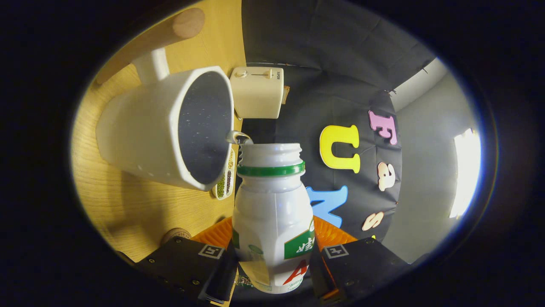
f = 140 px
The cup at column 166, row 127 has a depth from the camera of 0.036 metres.
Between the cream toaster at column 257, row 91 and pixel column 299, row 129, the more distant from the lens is pixel column 299, row 129.
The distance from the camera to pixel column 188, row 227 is 0.176 metres.
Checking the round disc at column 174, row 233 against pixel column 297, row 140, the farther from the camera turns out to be pixel column 297, row 140.
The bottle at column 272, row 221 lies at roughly 0.071 metres from the camera.
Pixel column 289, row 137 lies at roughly 0.706 metres from the camera.
